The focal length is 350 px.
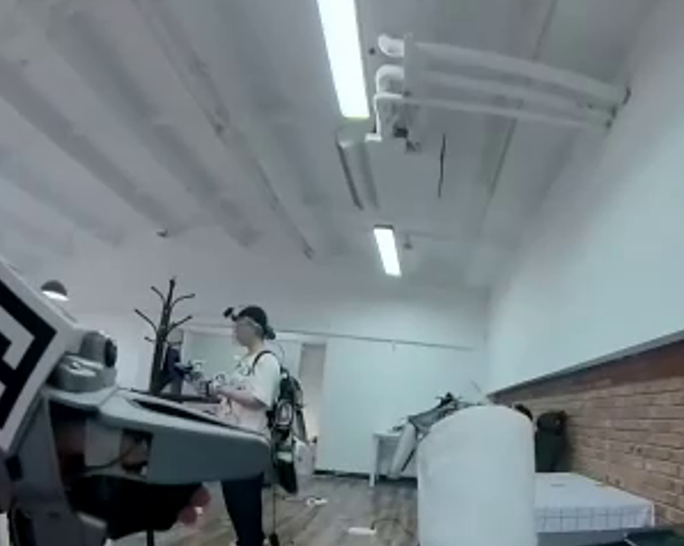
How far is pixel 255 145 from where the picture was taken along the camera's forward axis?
3.651 metres

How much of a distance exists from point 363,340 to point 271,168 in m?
2.559

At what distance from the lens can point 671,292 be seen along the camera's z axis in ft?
2.781

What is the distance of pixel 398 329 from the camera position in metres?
5.003

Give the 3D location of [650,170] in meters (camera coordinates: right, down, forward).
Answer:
(1.217, -0.539, 1.107)

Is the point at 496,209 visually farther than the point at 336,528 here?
Yes

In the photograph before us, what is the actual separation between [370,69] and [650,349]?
218.6 cm

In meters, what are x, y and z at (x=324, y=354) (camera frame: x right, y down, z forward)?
(-0.279, 1.152, 5.113)

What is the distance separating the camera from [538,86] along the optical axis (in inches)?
65.98

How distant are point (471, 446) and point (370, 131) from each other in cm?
258.7

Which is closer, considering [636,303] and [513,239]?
[636,303]

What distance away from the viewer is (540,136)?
235.7 centimetres

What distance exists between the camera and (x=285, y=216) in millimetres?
4717

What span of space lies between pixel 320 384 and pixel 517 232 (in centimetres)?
335.9

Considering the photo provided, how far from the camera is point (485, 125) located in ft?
8.262

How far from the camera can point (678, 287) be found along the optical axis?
809 mm

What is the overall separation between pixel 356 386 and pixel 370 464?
112.1 centimetres

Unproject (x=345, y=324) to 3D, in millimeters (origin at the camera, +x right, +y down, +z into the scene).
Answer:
(35, 738, 5185)

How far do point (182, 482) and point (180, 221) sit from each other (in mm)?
5864

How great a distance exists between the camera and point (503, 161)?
2.731 m

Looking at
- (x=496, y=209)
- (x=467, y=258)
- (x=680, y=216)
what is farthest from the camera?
(x=467, y=258)

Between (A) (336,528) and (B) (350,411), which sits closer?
(A) (336,528)

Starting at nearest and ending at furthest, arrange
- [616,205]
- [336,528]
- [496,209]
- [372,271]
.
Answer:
[616,205]
[336,528]
[496,209]
[372,271]
